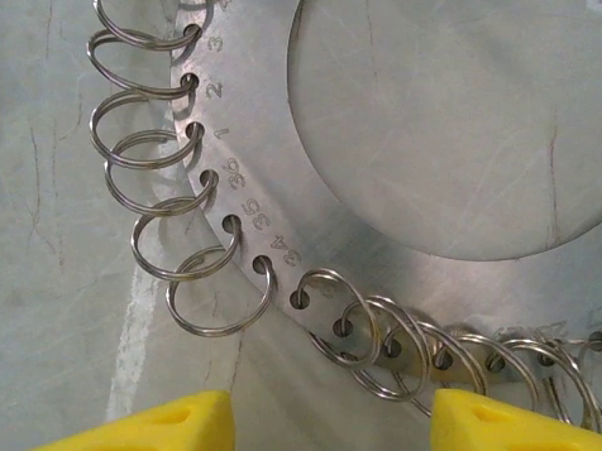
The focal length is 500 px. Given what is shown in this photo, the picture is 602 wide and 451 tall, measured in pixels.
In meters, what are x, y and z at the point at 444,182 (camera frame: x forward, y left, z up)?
(0.112, -0.033, 0.010)

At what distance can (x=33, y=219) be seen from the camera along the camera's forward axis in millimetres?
120

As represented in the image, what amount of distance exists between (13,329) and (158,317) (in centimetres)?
3.5

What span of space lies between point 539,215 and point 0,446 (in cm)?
13.4

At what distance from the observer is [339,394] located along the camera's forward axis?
4.34 inches

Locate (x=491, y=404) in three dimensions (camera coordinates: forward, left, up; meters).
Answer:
(0.080, -0.031, -0.030)

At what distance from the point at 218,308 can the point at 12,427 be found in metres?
0.055

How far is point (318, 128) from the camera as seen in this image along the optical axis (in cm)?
11.5

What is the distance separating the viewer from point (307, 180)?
114mm

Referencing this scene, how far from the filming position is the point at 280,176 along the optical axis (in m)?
0.115

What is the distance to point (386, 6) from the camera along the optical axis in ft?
0.380

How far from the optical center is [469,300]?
0.109 metres

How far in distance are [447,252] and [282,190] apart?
4.0cm

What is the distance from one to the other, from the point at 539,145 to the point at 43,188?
0.116m

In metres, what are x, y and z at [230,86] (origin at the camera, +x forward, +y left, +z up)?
(0.118, 0.016, 0.033)

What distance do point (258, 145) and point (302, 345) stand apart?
47 millimetres

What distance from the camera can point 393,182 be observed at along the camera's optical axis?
11.3 cm

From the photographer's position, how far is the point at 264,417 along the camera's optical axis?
0.365 feet
